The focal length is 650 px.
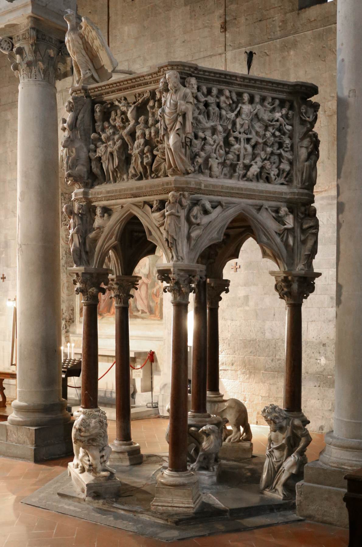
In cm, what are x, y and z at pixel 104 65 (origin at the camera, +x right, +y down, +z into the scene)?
(-87, -235, 734)

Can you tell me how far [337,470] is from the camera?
5957 mm

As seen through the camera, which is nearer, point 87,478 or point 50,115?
point 87,478

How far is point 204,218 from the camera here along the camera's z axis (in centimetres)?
637

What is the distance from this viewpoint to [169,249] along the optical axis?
6.29 m

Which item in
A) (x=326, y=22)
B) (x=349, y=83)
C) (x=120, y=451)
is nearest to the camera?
(x=349, y=83)

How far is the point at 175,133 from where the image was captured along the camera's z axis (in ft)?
20.2

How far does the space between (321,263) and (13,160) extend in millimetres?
8254

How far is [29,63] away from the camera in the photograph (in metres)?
9.16

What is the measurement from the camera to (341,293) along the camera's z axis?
6.18 metres

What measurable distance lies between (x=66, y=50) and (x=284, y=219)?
15.3 feet

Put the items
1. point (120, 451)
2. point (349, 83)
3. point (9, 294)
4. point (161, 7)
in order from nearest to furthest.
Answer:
point (349, 83) < point (120, 451) < point (161, 7) < point (9, 294)

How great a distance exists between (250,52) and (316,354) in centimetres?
521

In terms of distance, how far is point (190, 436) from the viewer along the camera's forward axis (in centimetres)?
746

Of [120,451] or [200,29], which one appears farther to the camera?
[200,29]

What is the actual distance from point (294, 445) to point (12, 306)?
9.91 m

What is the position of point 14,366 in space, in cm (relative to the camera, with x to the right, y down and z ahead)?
(-404, 226, 1572)

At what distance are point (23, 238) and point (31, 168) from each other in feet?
3.22

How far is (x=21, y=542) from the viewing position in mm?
5766

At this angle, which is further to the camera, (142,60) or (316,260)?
(142,60)

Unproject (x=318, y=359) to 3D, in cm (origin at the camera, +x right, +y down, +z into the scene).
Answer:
(227, 142, 1073)

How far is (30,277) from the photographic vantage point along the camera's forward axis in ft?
29.7

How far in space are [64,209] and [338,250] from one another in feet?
9.74
